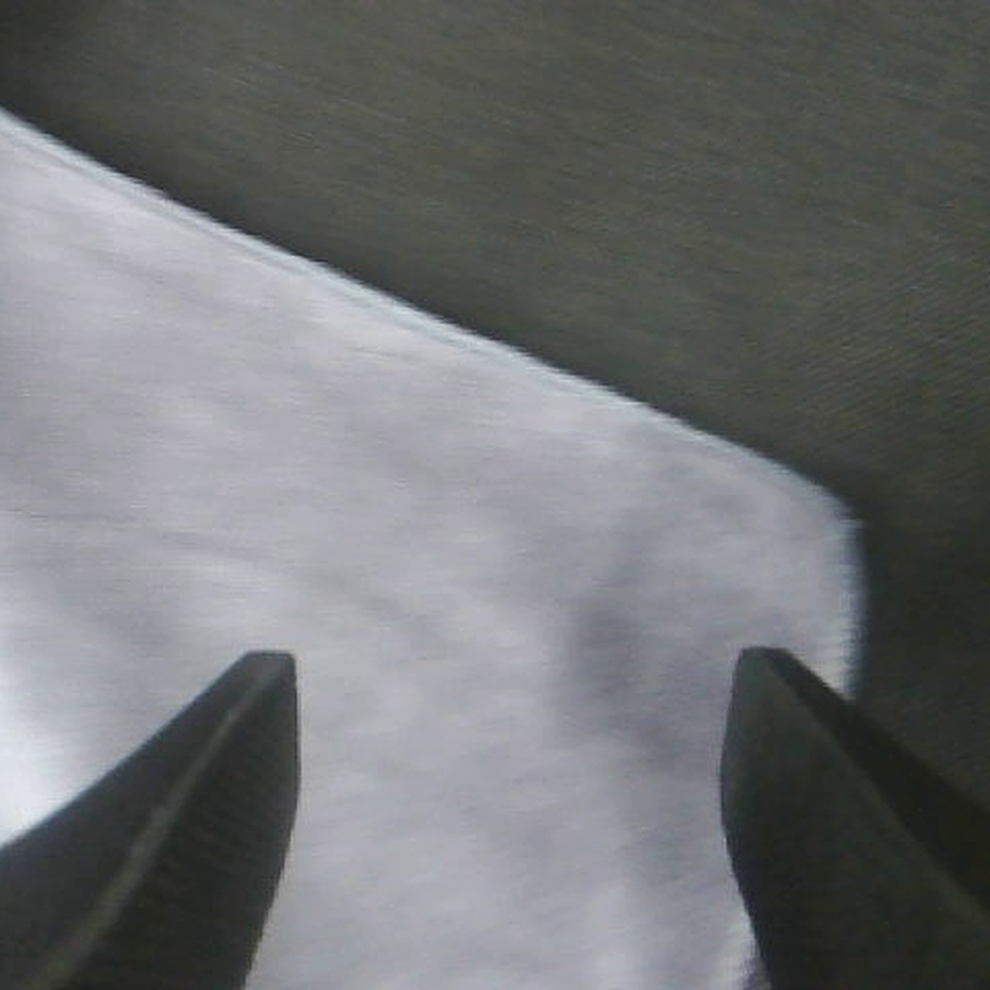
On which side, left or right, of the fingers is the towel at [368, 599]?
left

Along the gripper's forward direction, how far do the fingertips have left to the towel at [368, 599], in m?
0.086

